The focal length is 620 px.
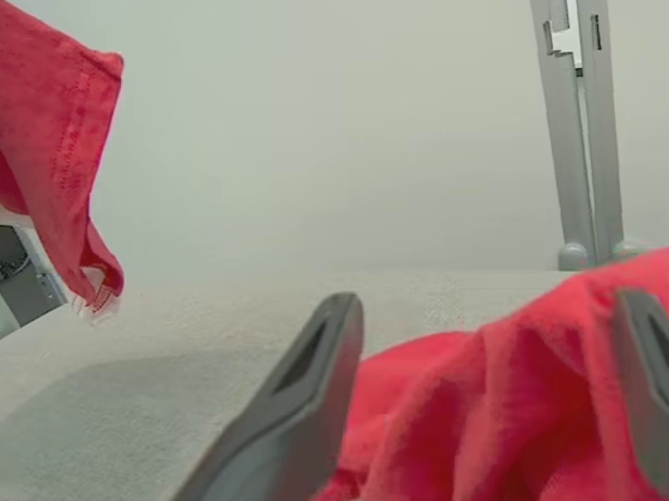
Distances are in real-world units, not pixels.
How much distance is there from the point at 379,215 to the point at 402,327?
0.457 meters

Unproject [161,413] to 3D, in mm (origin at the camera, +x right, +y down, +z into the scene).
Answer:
(-99, 96, 392)

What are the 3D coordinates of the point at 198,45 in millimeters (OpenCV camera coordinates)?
(-173, -268, 872)

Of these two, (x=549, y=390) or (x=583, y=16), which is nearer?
(x=549, y=390)

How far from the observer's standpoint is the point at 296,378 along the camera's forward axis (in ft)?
0.312

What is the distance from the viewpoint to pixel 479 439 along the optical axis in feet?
0.447

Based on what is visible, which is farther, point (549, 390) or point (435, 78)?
point (435, 78)

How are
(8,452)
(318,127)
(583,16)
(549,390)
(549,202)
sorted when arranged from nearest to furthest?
(549,390) → (8,452) → (583,16) → (549,202) → (318,127)

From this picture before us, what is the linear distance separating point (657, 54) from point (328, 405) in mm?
628

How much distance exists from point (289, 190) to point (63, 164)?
0.590 meters

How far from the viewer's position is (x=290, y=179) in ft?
2.939

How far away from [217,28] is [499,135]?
39.2 cm

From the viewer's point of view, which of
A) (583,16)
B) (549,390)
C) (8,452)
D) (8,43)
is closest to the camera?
(549,390)

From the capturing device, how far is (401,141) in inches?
30.70

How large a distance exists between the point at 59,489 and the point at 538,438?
0.306 metres

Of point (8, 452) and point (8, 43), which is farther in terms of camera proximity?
point (8, 452)

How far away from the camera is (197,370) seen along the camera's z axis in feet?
1.400

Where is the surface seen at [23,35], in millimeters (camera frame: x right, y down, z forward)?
(-139, -98, 316)

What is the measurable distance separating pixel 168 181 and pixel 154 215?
0.078 meters

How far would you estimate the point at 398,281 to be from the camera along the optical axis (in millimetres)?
478

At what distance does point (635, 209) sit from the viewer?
66.1cm

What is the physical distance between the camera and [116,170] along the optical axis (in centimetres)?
105.2

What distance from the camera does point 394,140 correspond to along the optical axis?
78.4cm
